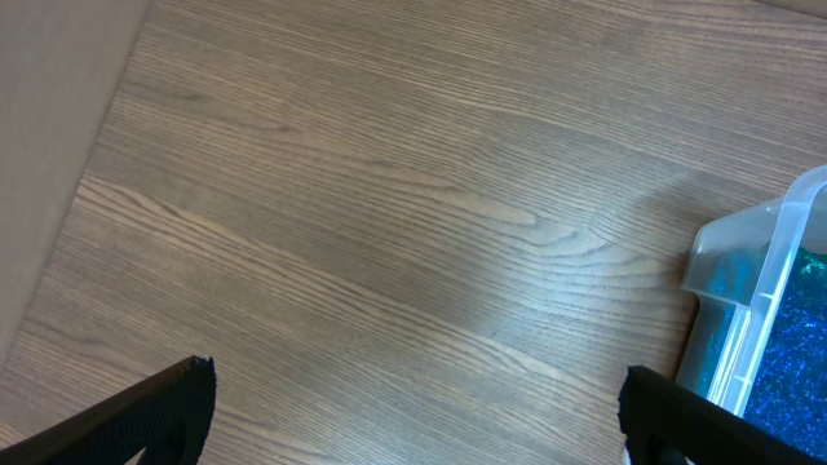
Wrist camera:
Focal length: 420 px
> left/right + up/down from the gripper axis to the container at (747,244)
229mm to the right and 60mm down
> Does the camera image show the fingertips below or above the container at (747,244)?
below
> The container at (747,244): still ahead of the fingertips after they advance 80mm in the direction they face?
yep
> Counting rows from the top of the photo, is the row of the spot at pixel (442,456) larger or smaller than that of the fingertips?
larger
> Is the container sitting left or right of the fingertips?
right
